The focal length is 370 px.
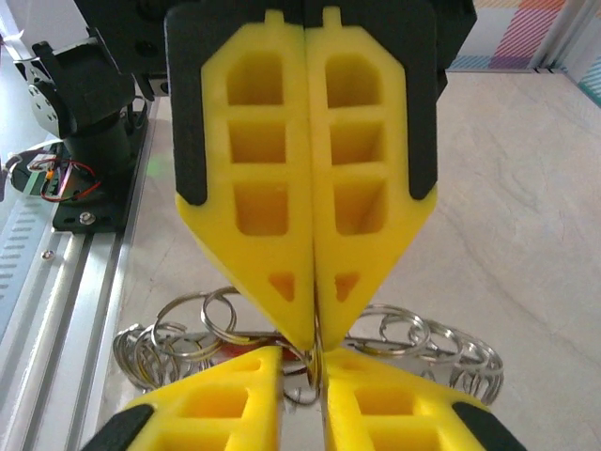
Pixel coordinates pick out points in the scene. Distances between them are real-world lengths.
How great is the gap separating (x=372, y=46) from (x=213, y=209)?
4.3cm

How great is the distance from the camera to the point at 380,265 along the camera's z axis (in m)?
0.07

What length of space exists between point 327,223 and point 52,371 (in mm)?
318

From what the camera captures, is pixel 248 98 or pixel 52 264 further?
pixel 52 264

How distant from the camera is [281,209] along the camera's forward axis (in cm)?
7.5

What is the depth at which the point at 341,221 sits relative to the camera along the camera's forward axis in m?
0.08

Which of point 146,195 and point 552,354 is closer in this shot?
point 552,354

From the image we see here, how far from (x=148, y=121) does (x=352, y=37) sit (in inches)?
19.14

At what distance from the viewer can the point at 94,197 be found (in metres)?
0.39

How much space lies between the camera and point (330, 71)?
0.235 ft

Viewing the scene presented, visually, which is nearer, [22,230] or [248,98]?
[248,98]

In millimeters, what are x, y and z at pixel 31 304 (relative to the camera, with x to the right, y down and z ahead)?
(-233, 69, 322)

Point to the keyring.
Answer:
(441, 343)

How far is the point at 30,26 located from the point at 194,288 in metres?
0.25

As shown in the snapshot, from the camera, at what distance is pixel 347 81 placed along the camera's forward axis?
7.4 centimetres

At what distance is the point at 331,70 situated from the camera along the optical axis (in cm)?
7.2

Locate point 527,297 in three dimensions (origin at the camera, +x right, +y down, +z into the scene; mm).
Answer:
(231, 70, 365)

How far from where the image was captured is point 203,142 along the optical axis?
0.07 meters
